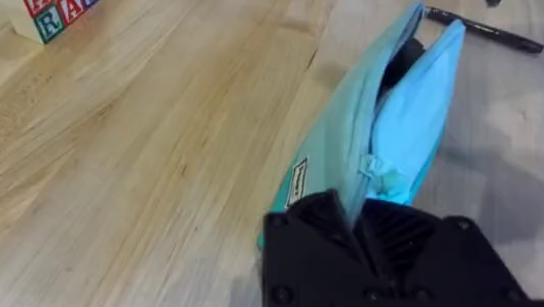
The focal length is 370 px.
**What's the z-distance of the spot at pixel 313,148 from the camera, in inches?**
Approximately 8.5 inches.

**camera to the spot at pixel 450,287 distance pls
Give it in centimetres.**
Approximately 12.8 centimetres.

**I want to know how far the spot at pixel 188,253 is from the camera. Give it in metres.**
Approximately 0.249 metres.

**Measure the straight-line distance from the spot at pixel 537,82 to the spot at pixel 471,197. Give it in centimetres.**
Approximately 18.2 centimetres.

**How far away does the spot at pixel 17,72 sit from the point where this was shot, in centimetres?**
Approximately 31.9 centimetres.

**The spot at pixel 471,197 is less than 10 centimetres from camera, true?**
No.

